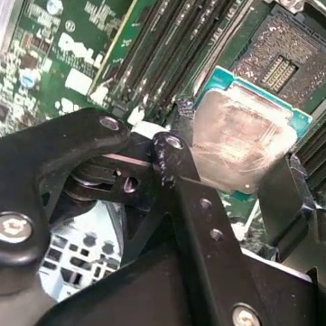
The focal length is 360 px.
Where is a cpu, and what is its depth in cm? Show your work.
Pixel: (240, 138)
Opposite edges: (194, 112), (277, 159)
Size in pixels = √((277 − 194)² + (159 − 112)²) = 95 px
Actual size ≈ 4.0 cm
Depth = focal length × actual size ÷ size in pixels = 360 × 4.0 ÷ 95 = 15.2 cm
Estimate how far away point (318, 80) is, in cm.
20.5
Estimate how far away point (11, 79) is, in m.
0.209
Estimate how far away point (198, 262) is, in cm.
7.0
